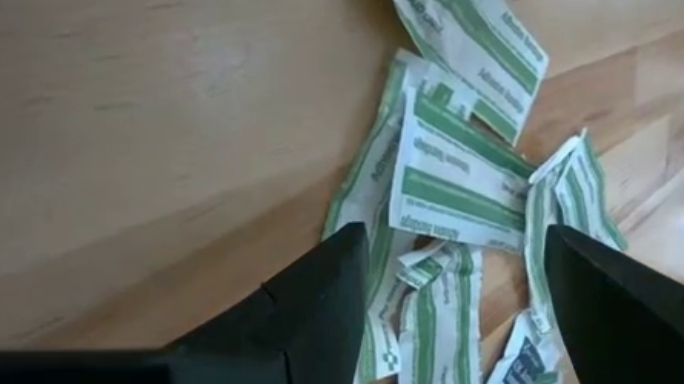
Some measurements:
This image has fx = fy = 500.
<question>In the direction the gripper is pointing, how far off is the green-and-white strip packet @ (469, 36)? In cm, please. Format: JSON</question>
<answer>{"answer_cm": 5.1}</answer>
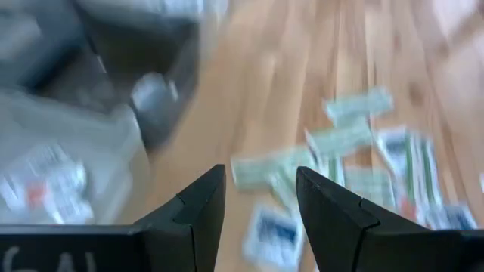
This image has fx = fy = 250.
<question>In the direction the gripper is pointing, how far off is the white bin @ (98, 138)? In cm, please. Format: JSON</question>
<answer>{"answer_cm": 12.5}</answer>
